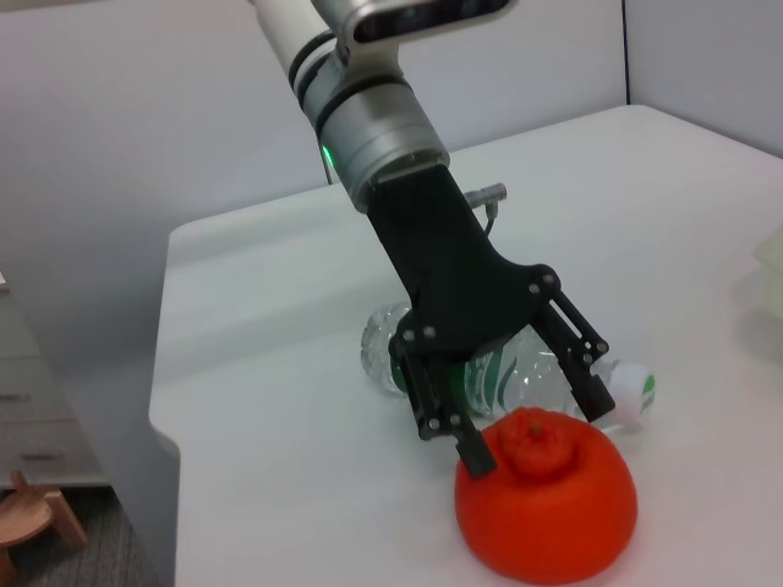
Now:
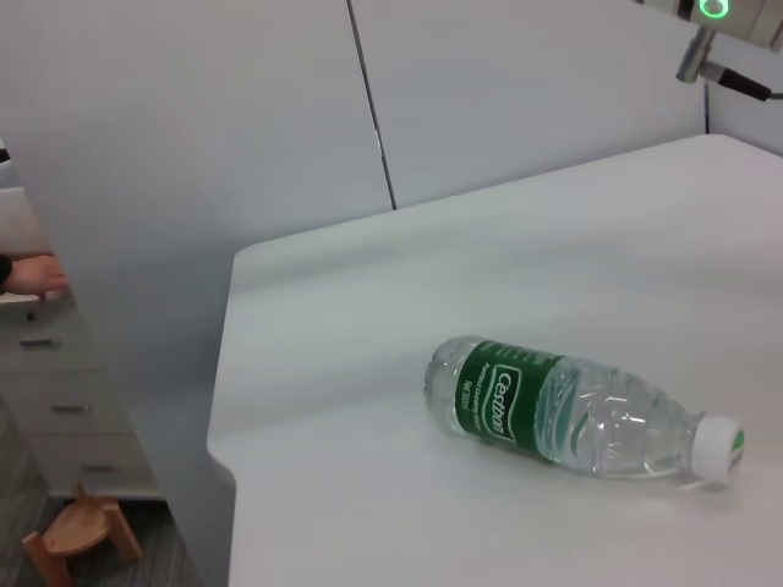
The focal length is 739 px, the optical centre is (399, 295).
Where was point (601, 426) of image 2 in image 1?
[526, 379]
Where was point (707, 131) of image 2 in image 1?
[628, 102]
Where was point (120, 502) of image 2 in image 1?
[62, 489]
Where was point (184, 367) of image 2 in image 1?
[122, 348]
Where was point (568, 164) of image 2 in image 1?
[497, 136]
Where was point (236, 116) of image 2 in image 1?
[165, 92]
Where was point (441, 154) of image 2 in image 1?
hidden
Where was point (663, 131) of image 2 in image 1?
[587, 102]
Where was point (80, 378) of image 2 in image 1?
[14, 366]
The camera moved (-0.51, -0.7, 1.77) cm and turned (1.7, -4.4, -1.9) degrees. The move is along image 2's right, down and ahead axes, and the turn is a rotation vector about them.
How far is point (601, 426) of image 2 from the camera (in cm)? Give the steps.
Same point in image 1: (526, 379)
Lens distortion: small
Without the rotation = (526, 379) rotated by (-1.7, 4.4, 1.9) degrees = (583, 408)
Disparity in x = 583 - 601 = -18 px
Pixels from centre = 583 - 399 = 184 px
Depth = (focal length × move right - pixels from centre × move ahead) / disparity = (739 × (-0.51) - 184 × 1.77) / (-18) = (-376.89 - 325.68) / (-18) = -702.57 / (-18) = 39.0 cm
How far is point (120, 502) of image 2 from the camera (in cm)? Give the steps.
Same point in image 1: (62, 489)
Lens distortion: small
Without the rotation = (62, 489) rotated by (-1.7, 4.4, 1.9) degrees = (120, 496)
Disparity in y = 496 - 502 = -6 px, too small to triangulate
Depth ≈ 167.0 cm
